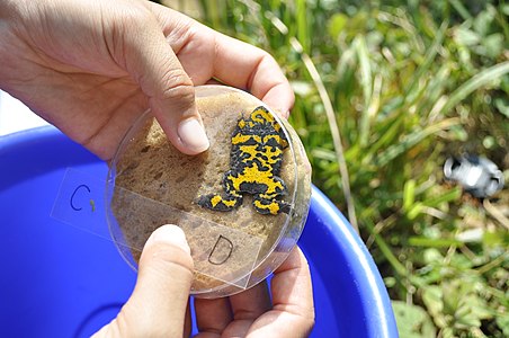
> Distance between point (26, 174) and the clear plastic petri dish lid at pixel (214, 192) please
approx 12.3 cm
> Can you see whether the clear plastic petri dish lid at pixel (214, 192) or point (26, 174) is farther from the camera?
Point (26, 174) sits farther back.
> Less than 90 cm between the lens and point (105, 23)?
yes
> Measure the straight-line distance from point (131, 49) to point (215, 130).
Approximately 5.4 cm.
